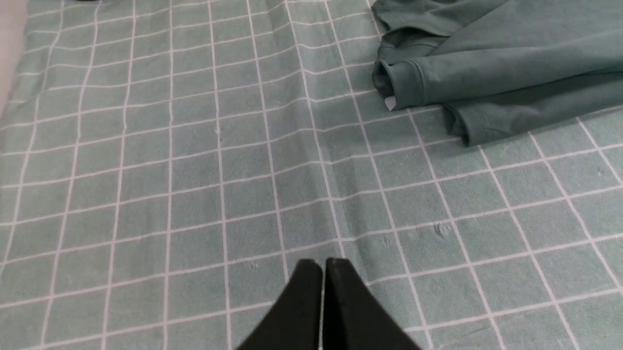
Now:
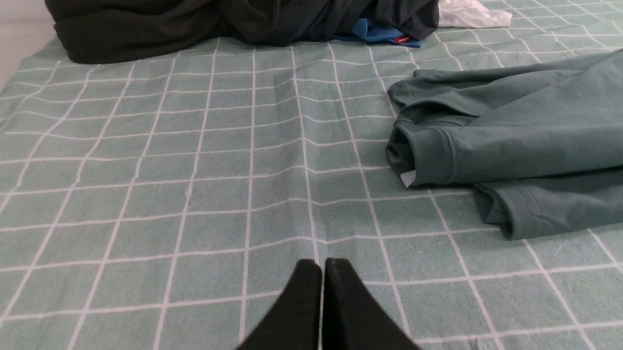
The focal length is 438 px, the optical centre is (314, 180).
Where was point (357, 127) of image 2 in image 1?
[346, 51]
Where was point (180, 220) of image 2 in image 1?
[217, 155]
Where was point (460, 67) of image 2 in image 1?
out of view
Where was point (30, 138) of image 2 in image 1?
[73, 92]
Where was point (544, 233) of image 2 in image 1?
[493, 139]
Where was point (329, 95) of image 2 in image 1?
[319, 16]
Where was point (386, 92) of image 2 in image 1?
[370, 9]
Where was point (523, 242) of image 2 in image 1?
[478, 147]
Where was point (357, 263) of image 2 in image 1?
[354, 178]
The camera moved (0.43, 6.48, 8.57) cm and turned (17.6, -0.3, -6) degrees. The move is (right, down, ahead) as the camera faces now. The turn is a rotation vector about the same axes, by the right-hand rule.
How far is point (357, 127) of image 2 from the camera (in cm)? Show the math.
In image 1: (346, 51)
Lens distortion: small
Without the rotation = (346, 51) rotated by (-17.6, 0.3, 6) degrees = (353, 193)
Parallax in y = 193 - 127 = 66 px
Pixels from centre = 193 - 180 = 13 px
Depth = (focal length · move down - pixels from centre · move ahead) / parallax = (438 · 6.48 - 13 · 8.57) / 66 = (2838.24 - 111.41) / 66 = 2726.83 / 66 = 41.3 cm
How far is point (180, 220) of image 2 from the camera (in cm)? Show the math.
In image 1: (217, 155)
Lens distortion: small
Without the rotation = (217, 155) rotated by (-17.6, 0.3, 6) degrees = (213, 281)
Parallax in y = 281 - 220 = 61 px
Pixels from centre = 281 - 180 = 101 px
Depth = (focal length · move down - pixels from centre · move ahead) / parallax = (438 · 6.48 - 101 · 8.57) / 61 = (2838.24 - 865.57) / 61 = 1972.67 / 61 = 32.3 cm
